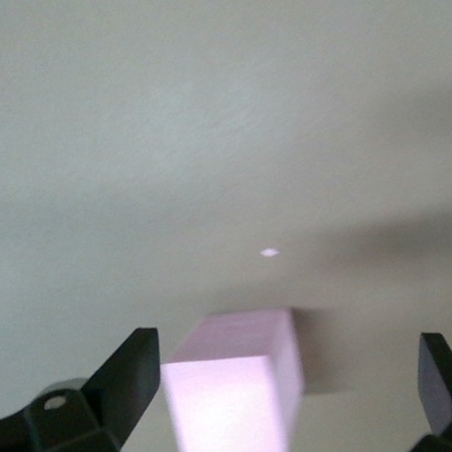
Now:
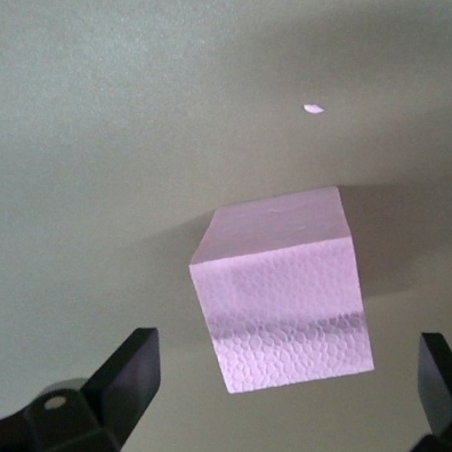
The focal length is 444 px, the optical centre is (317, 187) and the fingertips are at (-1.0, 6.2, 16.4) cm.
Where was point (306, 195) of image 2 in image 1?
[261, 314]
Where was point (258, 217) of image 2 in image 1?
[222, 329]
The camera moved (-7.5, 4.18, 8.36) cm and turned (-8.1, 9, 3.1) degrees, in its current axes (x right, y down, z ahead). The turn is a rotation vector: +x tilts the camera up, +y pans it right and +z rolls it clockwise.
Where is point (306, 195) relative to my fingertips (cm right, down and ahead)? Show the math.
Match in image 1: (261, 314)
Lens distortion: small
Without the rotation = (261, 314) rotated by (8.1, -9, -3.1) degrees = (196, 256)
Disparity in x = 196 - 306 = -110 px
Pixels from centre = 196 - 317 = -121 px
Depth = (focal length × move right - pixels from centre × move ahead) / disparity = (444 × (-7.5) - (-121) × 8.36) / (-110) = (-3330 - (-1011.56)) / (-110) = -2318.44 / (-110) = 21.1 cm
Right of the camera = (x - centre x) × depth / focal length = (306 - 317) × 21.1 / 444 = -0.5 cm
Down from the camera = (y - centre y) × depth / focal length = (195 - 187) × 21.1 / 444 = 0.4 cm
Offset = (right, down, depth) - fingertips = (-0.5, 0.4, 21.1) - (-1.0, 6.2, 16.4) = (0.5, -5.8, 4.7) cm
If I closed now, would that point be between the fingertips? no
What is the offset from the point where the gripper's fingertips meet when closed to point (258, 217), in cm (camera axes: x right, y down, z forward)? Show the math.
Match in image 1: (222, 329)
Lens distortion: small
Without the rotation = (222, 329) rotated by (8.1, -9, -3.1) degrees = (157, 274)
Disparity in x = 157 - 258 = -101 px
Pixels from centre = 157 - 317 = -160 px
Depth = (focal length × move right - pixels from centre × move ahead) / disparity = (444 × (-7.5) - (-160) × 8.36) / (-101) = (-3330 - (-1337.6)) / (-101) = -1992.4 / (-101) = 19.7 cm
Right of the camera = (x - centre x) × depth / focal length = (258 - 317) × 19.7 / 444 = -2.6 cm
Down from the camera = (y - centre y) × depth / focal length = (217 - 187) × 19.7 / 444 = 1.3 cm
Offset = (right, down, depth) - fingertips = (-2.6, 1.3, 19.7) - (-1.0, 6.2, 16.4) = (-1.6, -4.9, 3.3) cm
If I closed now, would that point be between the fingertips? no
